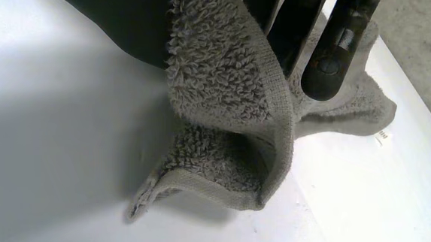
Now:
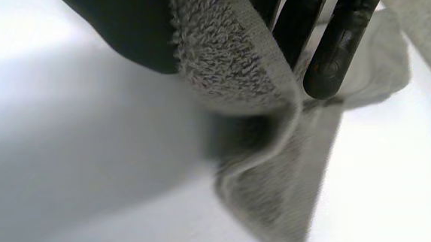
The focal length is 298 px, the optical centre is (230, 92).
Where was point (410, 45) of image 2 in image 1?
[379, 39]
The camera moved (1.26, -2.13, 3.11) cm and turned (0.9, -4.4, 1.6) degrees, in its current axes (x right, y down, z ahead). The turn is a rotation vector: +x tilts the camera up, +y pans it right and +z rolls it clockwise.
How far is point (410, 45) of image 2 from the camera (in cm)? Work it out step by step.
In image 1: (379, 39)
Lens distortion: small
With the camera's turn undone = (379, 39) rotated by (-0.9, 4.4, -1.6) degrees = (407, 37)
Disparity in y = 37 - 45 = -8 px, too small to triangulate
Depth by eye ≈ 58.6 cm
